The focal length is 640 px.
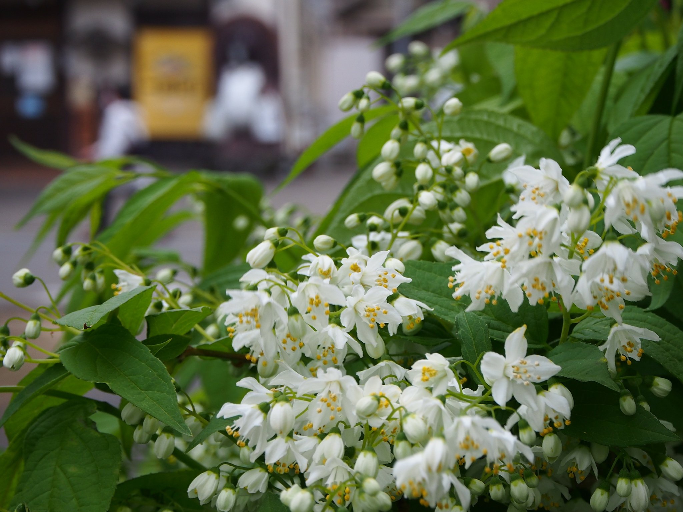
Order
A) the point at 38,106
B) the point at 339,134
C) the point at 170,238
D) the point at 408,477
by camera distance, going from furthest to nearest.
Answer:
the point at 38,106
the point at 170,238
the point at 339,134
the point at 408,477

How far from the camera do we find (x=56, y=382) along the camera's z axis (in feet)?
2.18

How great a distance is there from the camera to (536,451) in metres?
0.63

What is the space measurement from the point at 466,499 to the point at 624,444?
0.18 metres

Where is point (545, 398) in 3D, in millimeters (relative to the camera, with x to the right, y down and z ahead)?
(182, 127, 573)

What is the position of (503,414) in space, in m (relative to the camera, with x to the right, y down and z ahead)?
(0.16, 0.15, 0.62)

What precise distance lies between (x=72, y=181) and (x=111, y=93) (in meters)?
13.5

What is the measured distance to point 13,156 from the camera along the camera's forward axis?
44.8 ft

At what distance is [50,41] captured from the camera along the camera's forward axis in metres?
13.4

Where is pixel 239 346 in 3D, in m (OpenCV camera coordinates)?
(-0.10, 0.09, 0.62)

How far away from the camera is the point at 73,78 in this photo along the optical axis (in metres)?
13.3

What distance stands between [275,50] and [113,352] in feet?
47.8

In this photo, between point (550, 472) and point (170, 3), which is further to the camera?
point (170, 3)

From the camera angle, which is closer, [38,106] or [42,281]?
[42,281]

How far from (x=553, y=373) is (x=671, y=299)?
245 millimetres

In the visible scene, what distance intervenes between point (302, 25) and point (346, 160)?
3516mm

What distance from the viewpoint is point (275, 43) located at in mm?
14453

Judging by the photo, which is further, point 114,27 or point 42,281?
point 114,27

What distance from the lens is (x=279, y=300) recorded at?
2.09 feet

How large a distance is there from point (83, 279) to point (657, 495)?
0.78 metres

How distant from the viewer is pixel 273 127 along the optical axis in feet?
47.1

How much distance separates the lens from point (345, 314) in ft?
2.04

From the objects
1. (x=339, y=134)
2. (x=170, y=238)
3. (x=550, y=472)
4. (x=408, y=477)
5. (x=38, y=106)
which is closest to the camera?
(x=408, y=477)
